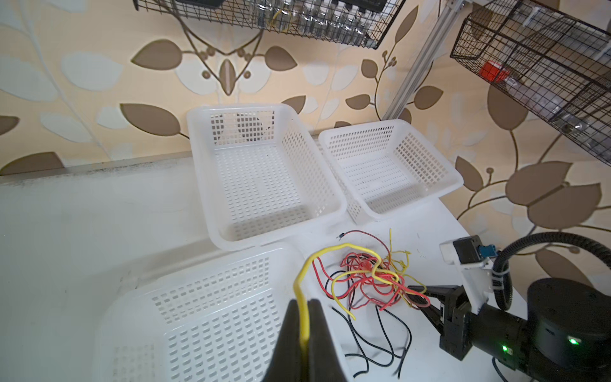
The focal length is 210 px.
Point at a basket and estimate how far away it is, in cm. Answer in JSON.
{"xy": [270, 190], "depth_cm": 53.0}
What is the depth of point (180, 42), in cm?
39.5
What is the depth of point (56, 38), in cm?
32.7
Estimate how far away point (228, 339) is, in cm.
34.3
